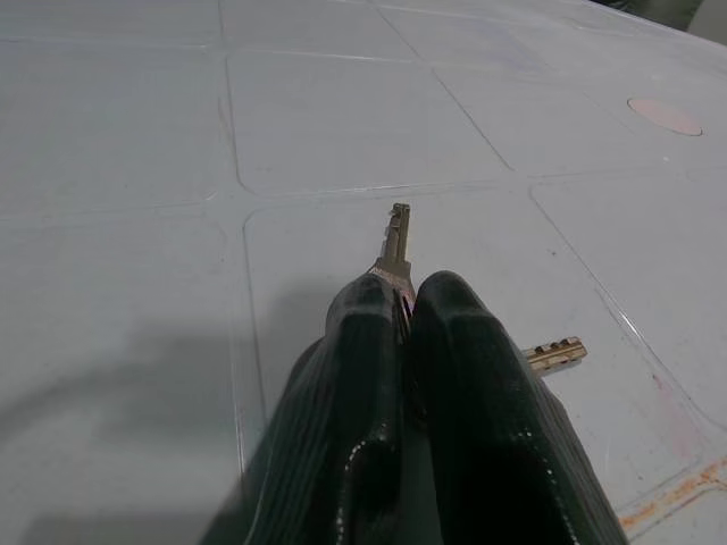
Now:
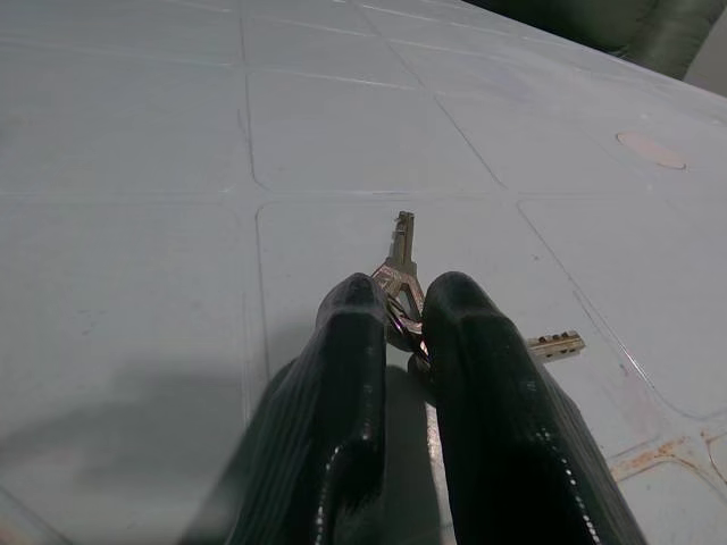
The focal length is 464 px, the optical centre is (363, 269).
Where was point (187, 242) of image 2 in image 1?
[167, 265]
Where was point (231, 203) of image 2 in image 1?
[214, 214]
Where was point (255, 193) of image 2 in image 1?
[241, 199]
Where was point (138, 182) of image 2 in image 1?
[108, 195]
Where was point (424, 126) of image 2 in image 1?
[422, 105]
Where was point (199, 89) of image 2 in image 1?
[174, 78]
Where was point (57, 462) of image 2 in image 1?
out of view
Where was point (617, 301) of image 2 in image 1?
[642, 297]
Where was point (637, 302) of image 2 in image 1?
[664, 297]
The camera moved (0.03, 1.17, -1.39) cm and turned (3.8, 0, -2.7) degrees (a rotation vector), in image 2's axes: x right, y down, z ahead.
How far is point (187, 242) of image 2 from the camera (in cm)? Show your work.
In image 1: (167, 265)
Lens distortion: small
Corrected for the turn = (167, 265) rotated by (-3.8, 0, 2.7) degrees = (166, 287)
Shift in y = 287 - 242 = 45 px
Pixels from centre = 287 - 269 = 18 px
Depth = (focal length * move down - pixels from centre * move ahead) / shift = (464 * 1.17 - 18 * (-1.39)) / 45 = (542.88 - (-25.02)) / 45 = 567.9 / 45 = 12.6 cm
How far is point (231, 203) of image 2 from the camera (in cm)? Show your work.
In image 1: (214, 214)
Lens distortion: small
Corrected for the turn = (214, 214) rotated by (-3.8, 0, 2.7) degrees = (217, 238)
Shift in y = 238 - 203 = 35 px
Pixels from centre = 238 - 269 = -31 px
Depth = (focal length * move down - pixels from centre * move ahead) / shift = (464 * 1.17 - (-31) * (-1.39)) / 35 = (542.88 - 43.09) / 35 = 499.79 / 35 = 14.3 cm
